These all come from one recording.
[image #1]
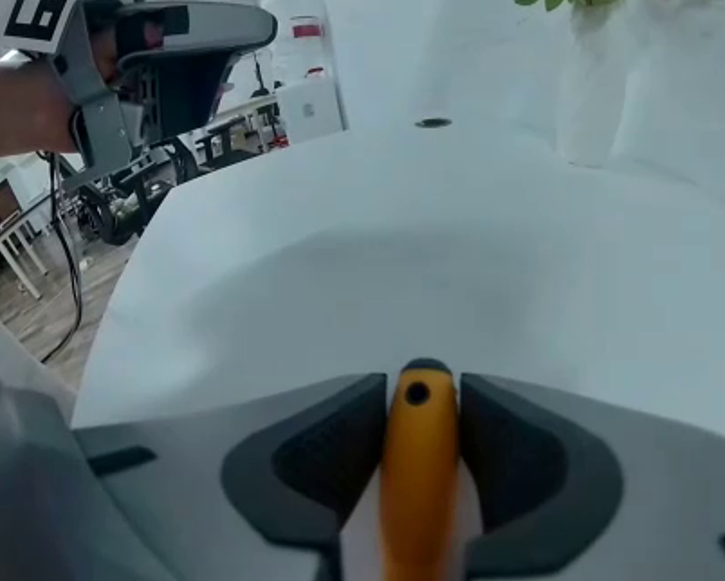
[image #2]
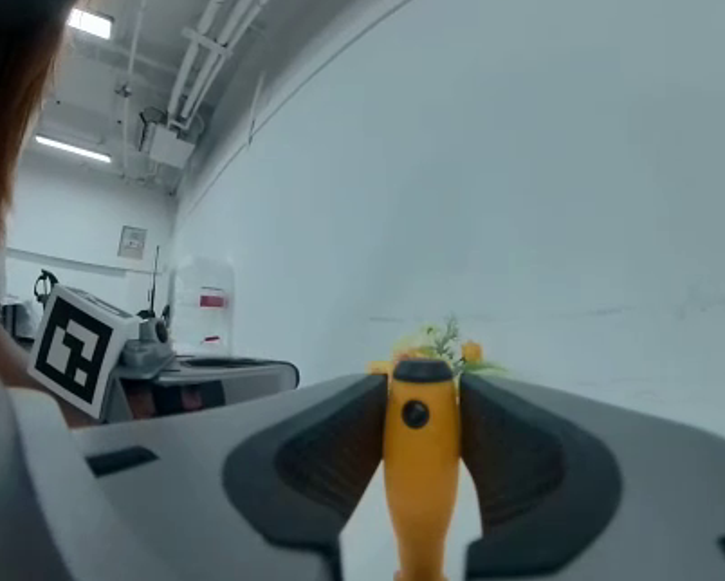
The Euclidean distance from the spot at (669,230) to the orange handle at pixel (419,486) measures 0.44 meters.
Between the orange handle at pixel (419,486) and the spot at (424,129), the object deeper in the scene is the spot at (424,129).
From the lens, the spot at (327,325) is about 0.78 meters away.
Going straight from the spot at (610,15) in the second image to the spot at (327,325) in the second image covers 1.00 meters.
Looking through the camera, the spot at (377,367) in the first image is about 0.13 meters away.
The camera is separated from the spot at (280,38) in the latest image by 1.50 meters.
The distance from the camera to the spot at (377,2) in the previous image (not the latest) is 0.50 meters.
